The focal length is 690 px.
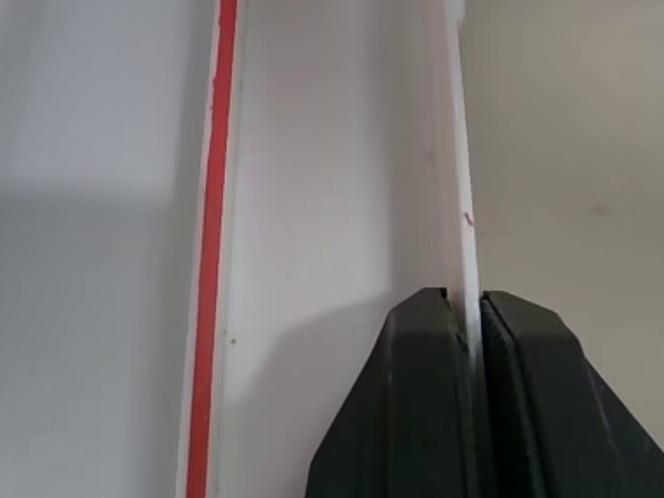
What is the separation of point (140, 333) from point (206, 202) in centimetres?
2.4

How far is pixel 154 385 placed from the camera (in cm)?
10.6

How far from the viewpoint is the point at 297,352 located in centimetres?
10.5

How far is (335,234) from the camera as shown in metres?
0.114

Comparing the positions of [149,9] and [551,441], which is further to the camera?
[149,9]

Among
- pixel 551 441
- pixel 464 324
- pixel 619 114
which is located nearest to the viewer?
pixel 551 441

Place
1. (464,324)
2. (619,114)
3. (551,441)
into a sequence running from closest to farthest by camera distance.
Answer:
(551,441), (464,324), (619,114)

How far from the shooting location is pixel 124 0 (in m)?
0.132

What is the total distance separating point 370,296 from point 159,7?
0.068m

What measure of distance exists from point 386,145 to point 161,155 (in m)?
0.038

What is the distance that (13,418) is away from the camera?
4.14 inches

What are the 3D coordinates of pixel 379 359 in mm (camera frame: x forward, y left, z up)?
(76, -5, -12)

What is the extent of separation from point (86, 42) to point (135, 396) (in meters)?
0.064

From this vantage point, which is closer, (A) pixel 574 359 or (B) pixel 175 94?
(A) pixel 574 359

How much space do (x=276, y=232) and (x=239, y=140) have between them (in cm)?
1.9

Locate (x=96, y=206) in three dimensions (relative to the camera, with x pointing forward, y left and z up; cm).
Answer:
(11.8, 3.8, 0.7)

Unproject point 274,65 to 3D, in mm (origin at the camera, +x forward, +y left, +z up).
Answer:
(128, 10, 33)

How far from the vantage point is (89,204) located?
118mm

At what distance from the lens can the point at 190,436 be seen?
10.2 cm

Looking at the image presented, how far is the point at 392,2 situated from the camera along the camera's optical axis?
0.130m

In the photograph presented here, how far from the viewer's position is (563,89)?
115 mm

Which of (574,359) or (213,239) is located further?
(213,239)
